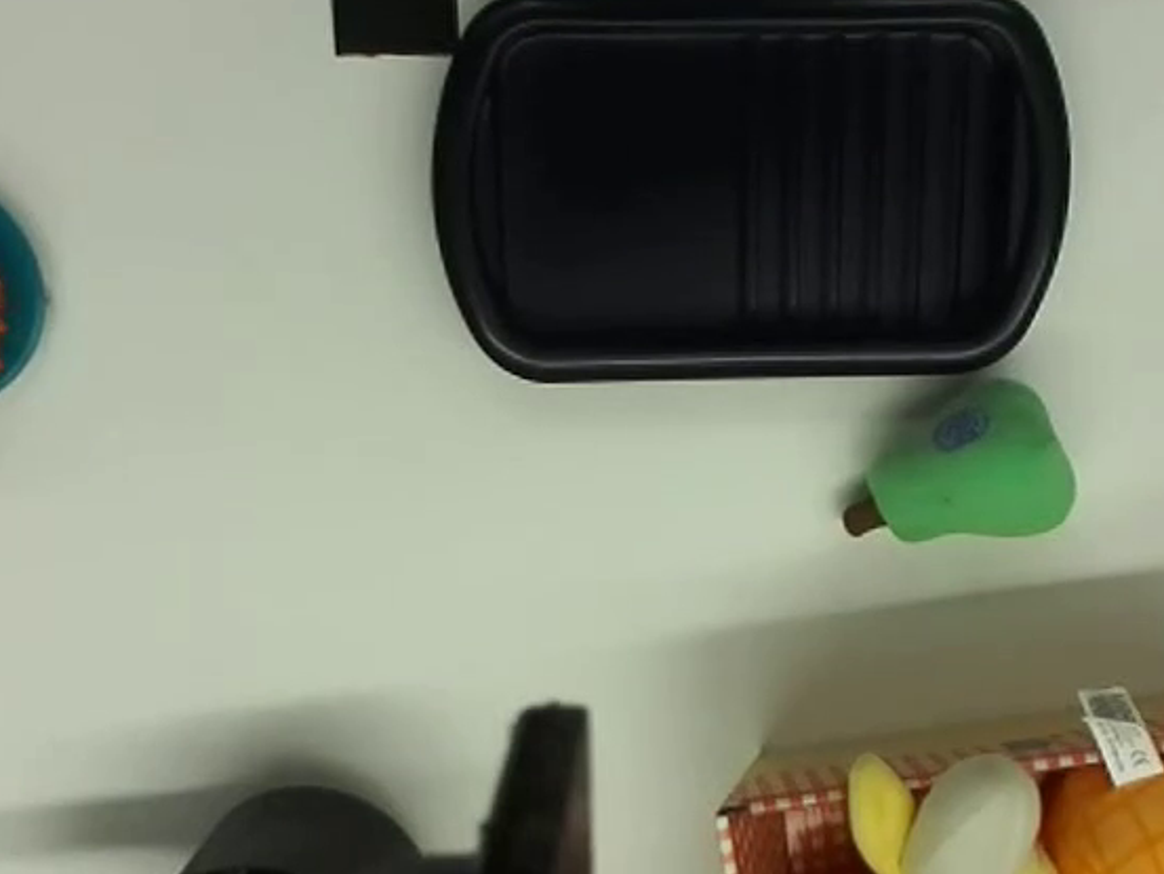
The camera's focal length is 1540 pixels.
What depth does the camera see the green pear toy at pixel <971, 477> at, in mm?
Looks like 639 millimetres.
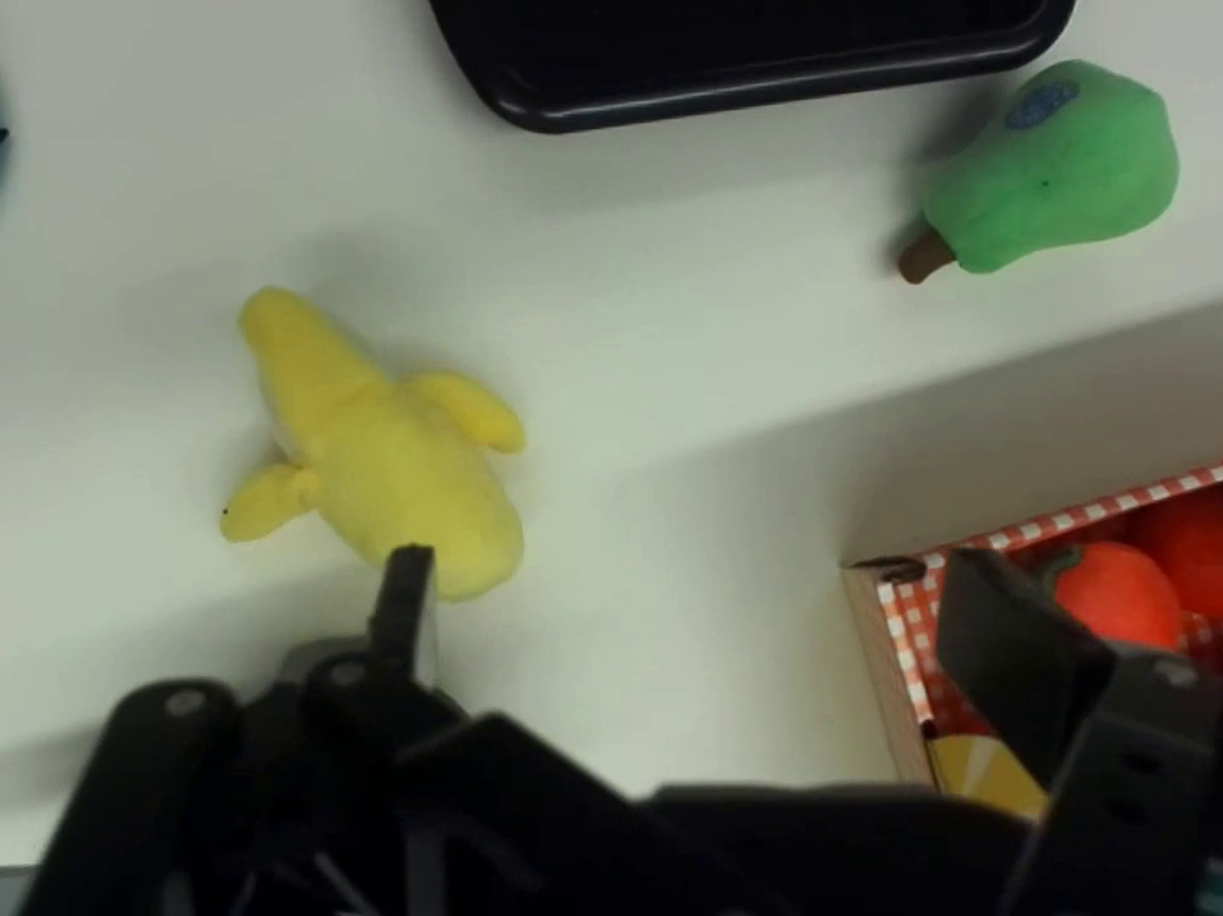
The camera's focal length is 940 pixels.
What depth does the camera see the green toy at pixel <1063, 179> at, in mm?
Looks like 336 millimetres.
